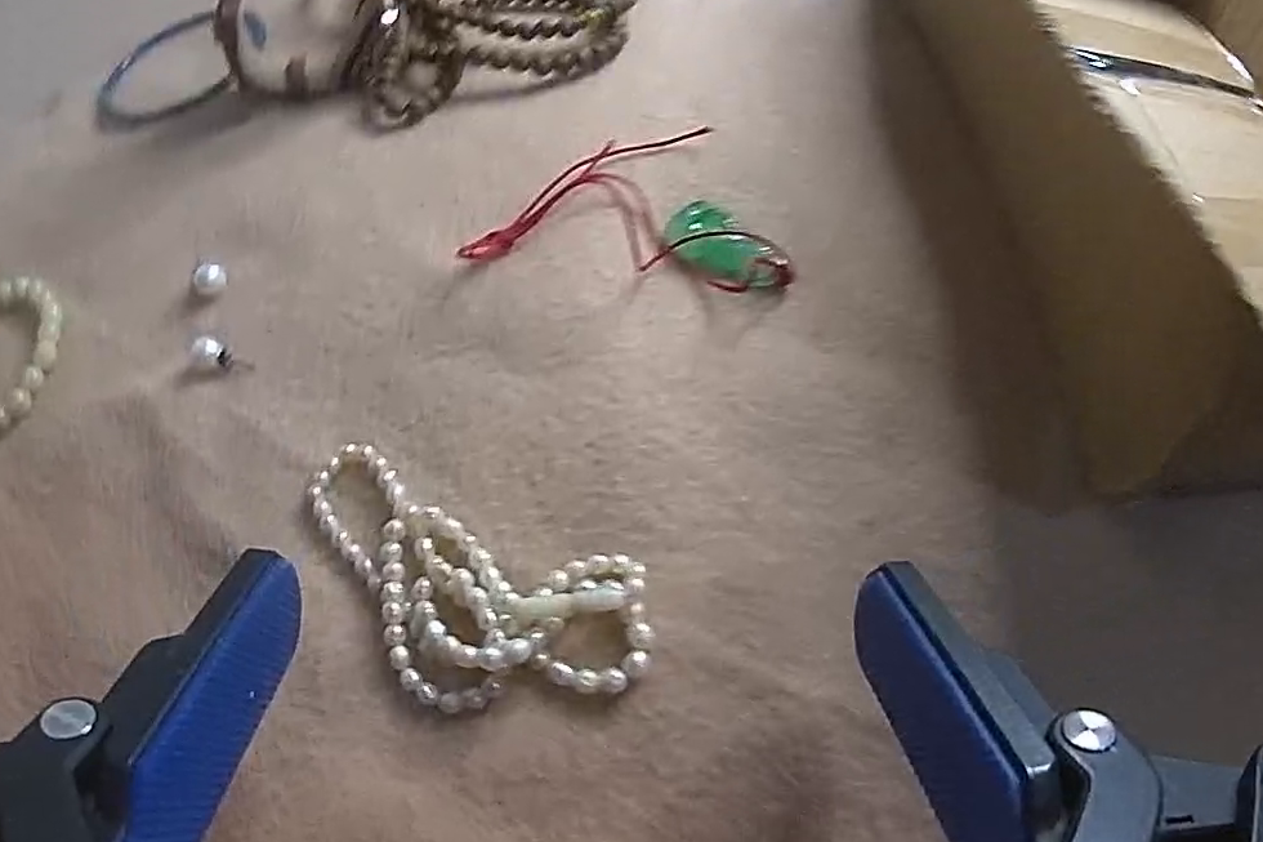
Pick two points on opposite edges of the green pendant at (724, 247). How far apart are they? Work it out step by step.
Real span ≈ 3.1 cm
Opposite edges: (668, 219), (783, 276)
Apparent span = sqrt((783 - 668)^2 + (276 - 219)^2) = 128 px
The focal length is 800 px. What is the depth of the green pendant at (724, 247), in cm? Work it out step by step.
Depth = focal length * real span / apparent span = 800 * 3.1 / 128 = 19.4 cm
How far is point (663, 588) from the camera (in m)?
0.139
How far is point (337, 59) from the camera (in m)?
0.243
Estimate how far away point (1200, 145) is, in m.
0.197
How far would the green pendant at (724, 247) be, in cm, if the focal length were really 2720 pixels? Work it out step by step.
Depth = focal length * real span / apparent span = 2720 * 3.1 / 128 = 65.9 cm
